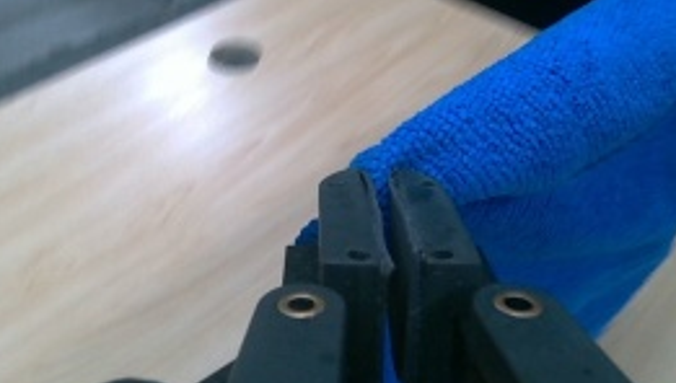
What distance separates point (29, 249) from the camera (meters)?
About 0.363 meters.
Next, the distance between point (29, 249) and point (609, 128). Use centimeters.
It comes to 35.5 centimeters.
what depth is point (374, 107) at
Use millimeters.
Roughly 491 millimeters.
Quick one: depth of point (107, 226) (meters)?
0.381 meters from the camera.
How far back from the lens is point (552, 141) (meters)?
0.130 meters or so.
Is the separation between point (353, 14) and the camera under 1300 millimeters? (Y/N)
Y
